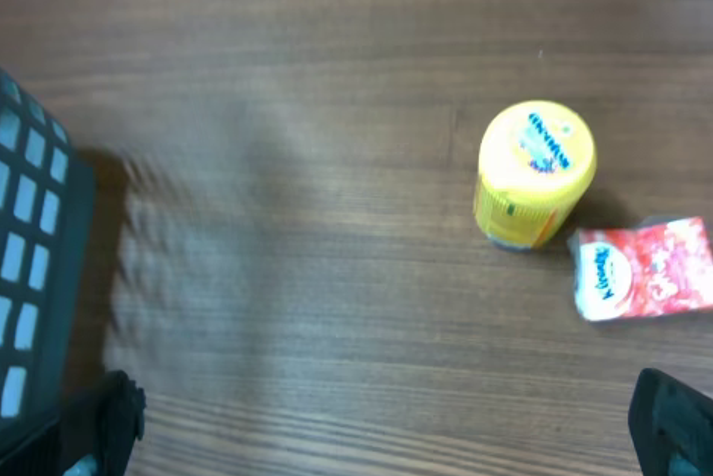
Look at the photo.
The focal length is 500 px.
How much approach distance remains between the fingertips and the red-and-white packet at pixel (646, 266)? about 16.5 cm
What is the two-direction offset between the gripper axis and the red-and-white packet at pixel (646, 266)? right 14.6 cm and down 7.0 cm
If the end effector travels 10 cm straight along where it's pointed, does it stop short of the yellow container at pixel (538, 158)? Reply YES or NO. YES
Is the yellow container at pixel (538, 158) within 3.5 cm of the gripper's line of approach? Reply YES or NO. NO
